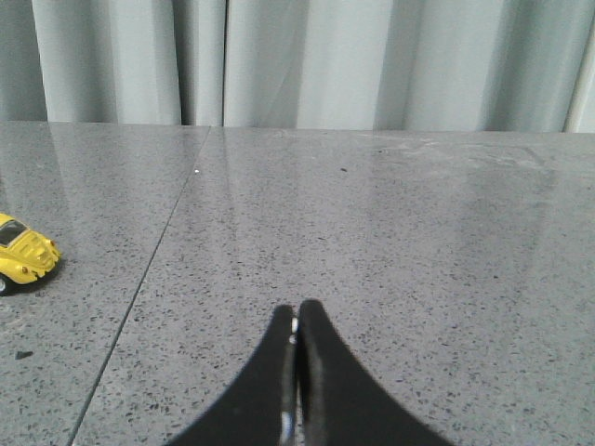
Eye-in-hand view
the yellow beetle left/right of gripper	left
